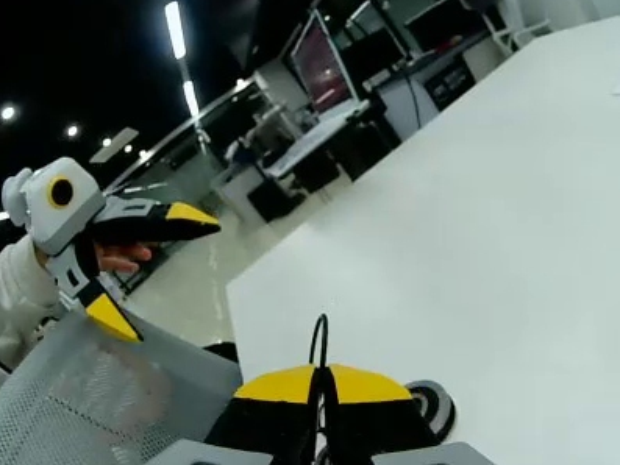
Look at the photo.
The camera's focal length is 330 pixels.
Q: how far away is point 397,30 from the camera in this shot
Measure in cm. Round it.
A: Somewhere near 339 centimeters.
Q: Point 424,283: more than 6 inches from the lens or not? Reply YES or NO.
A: YES
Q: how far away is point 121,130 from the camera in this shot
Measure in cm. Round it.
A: 403 centimeters.
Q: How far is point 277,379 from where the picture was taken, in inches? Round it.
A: 4 inches.
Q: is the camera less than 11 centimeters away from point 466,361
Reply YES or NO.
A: NO
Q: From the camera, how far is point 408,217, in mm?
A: The depth is 398 millimeters.
